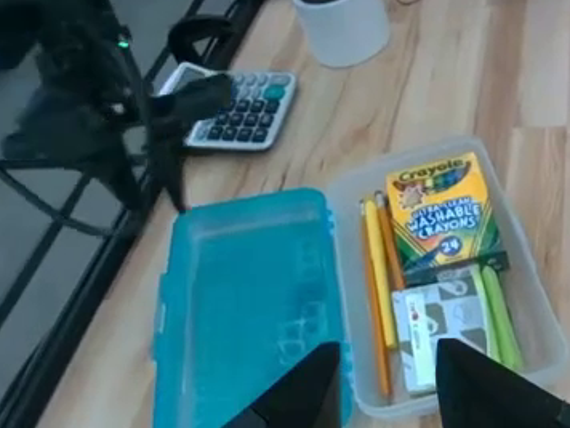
Query: how far away is the green-blue crayon packet from the camera in this shot
Report lengths in inches. Roughly is fine.
Result: 15 in
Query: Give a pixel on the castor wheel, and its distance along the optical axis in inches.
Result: not in view
